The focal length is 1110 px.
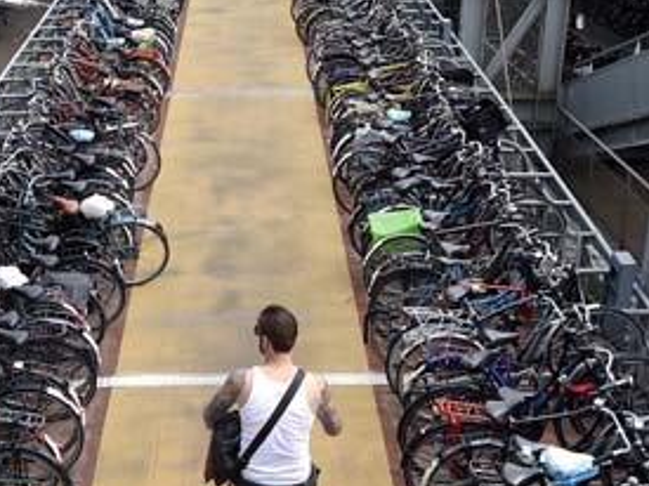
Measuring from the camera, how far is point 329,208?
1076 cm

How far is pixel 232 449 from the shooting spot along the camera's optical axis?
16.1ft

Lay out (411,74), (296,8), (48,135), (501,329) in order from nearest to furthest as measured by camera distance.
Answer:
(501,329)
(48,135)
(411,74)
(296,8)

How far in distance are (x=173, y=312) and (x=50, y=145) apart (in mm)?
2232

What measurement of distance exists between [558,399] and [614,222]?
9.55m

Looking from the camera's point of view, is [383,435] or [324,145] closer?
[383,435]

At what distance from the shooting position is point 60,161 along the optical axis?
379 inches

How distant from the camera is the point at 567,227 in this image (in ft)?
28.3

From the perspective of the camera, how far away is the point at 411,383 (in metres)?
6.91

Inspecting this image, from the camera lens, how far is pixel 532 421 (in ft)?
19.9

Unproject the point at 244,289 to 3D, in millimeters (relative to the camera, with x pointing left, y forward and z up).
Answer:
(660, 9163, -379)

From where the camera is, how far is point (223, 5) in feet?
63.3

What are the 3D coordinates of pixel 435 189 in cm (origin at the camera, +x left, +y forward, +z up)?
(-87, 916, 41)

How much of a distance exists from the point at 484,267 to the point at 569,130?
9.81m

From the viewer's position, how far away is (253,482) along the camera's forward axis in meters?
4.92

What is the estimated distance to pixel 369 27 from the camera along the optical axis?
46.3 feet

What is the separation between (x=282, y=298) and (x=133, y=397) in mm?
1911

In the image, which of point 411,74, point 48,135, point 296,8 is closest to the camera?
point 48,135

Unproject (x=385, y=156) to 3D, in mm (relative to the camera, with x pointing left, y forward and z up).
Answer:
(-530, 10160, 757)

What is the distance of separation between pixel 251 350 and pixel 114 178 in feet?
7.80

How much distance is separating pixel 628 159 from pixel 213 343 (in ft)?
39.7

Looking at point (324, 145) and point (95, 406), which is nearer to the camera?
point (95, 406)
